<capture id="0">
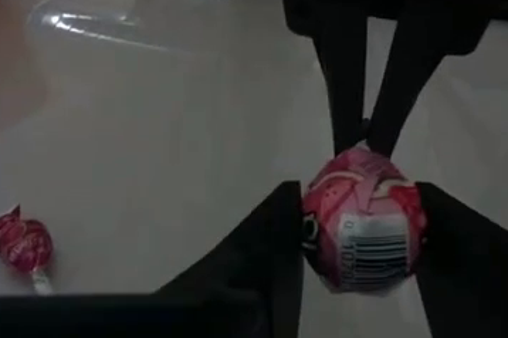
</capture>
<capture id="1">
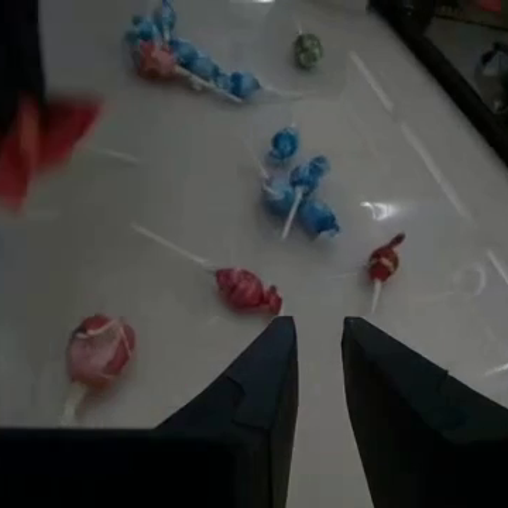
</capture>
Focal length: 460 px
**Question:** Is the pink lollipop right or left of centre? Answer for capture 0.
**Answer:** Right.

